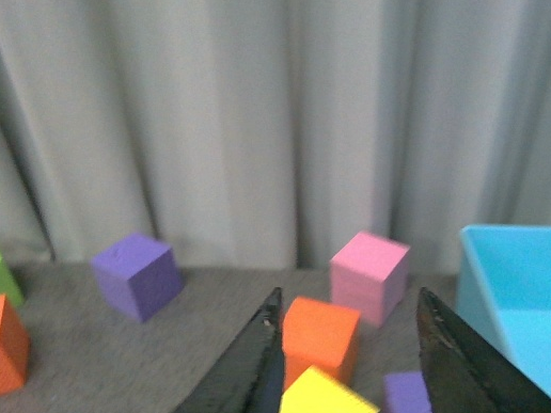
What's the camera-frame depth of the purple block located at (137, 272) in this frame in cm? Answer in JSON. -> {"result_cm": 42.8}
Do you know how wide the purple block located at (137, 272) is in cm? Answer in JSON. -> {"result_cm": 8.6}
